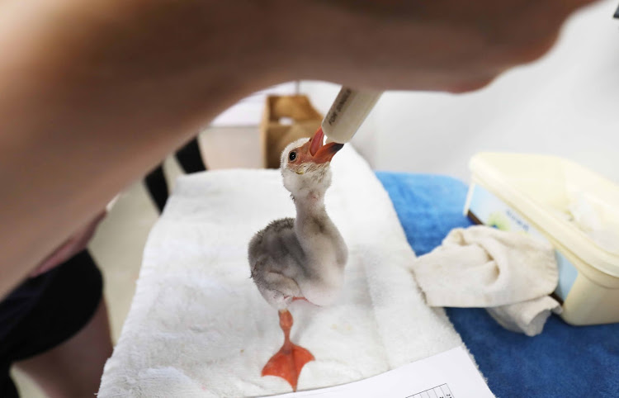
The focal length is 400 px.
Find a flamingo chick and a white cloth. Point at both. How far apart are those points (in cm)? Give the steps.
Flamingo chick: pixel (300, 248), depth ≈ 30.5 cm
White cloth: pixel (493, 277), depth ≈ 39.4 cm
Difference in the image plane ≈ 19.1 cm
Depth difference = 39.4 - 30.5 = 8.9 cm
Distance = sqrt(difference in the image plane^2 + depth difference^2) = sqrt(19.1^2 + 8.9^2) = 21.1 cm
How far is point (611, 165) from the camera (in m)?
0.48
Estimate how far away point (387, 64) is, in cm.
13.8
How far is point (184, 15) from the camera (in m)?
0.12
